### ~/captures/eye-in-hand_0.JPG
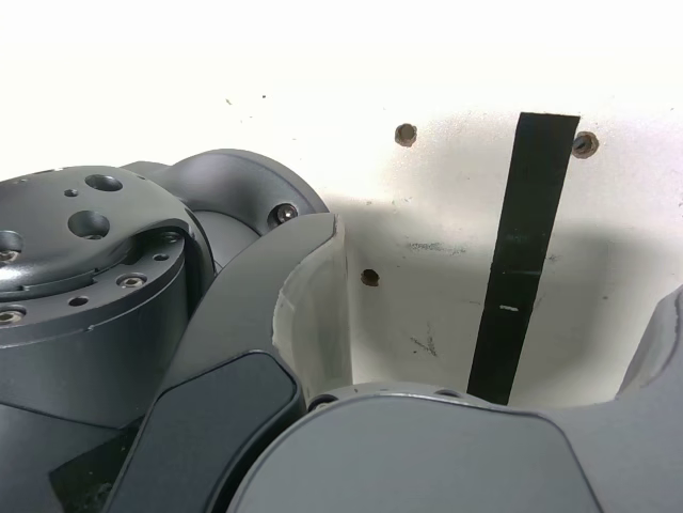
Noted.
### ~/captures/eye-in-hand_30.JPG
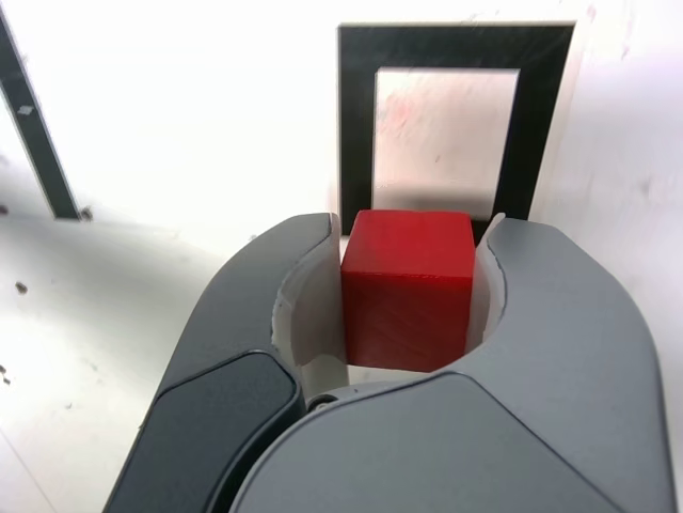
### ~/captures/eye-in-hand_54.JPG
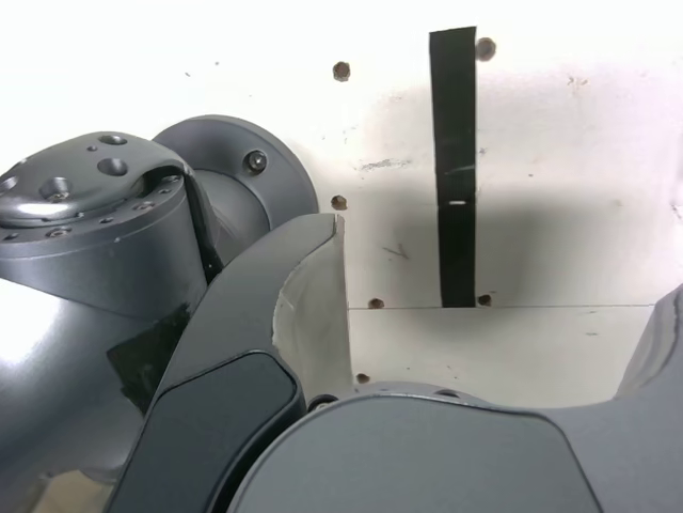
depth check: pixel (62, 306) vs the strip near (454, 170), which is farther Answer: the strip near (454, 170)
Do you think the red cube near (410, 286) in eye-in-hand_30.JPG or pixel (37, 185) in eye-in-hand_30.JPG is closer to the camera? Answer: the red cube near (410, 286) in eye-in-hand_30.JPG
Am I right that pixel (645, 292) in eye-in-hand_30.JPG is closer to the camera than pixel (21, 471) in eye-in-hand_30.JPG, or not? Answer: yes
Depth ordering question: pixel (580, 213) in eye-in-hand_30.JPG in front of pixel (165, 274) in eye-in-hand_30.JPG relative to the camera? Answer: yes
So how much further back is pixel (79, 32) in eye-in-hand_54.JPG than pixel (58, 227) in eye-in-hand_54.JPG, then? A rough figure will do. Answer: 4 in
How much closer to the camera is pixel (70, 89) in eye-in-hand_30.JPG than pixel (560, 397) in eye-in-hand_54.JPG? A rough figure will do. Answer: 2 in
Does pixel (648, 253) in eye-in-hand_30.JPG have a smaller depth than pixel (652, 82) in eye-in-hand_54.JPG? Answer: no
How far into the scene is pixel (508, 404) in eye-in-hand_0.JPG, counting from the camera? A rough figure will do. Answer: 8 in
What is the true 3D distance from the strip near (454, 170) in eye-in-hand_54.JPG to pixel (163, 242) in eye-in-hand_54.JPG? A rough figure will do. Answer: 6 in
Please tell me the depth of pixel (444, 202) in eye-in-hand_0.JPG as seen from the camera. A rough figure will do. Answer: 7 in
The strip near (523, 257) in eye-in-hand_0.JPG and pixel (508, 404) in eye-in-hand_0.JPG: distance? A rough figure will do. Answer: 3 in
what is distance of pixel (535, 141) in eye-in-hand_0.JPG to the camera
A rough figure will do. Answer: 6 in
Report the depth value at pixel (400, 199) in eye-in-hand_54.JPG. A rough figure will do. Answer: 9 in
